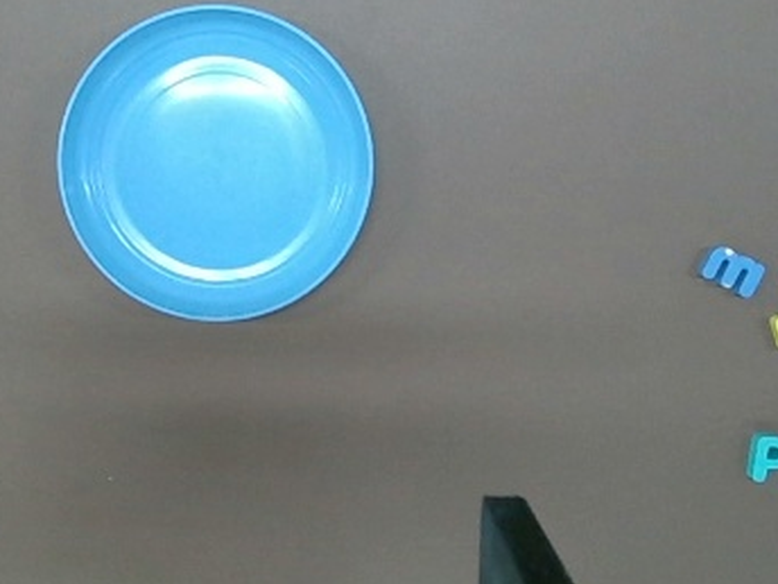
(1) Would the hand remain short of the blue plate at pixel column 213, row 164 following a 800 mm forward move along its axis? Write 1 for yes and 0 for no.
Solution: 0
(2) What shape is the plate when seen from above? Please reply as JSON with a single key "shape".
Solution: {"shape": "circle"}
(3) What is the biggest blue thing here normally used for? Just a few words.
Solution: Serving or eating food
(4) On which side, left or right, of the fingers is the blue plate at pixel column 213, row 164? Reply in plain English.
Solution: Relative to my fingers, the blue plate at pixel column 213, row 164 is on my left.
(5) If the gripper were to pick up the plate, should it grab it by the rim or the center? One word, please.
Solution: Rim
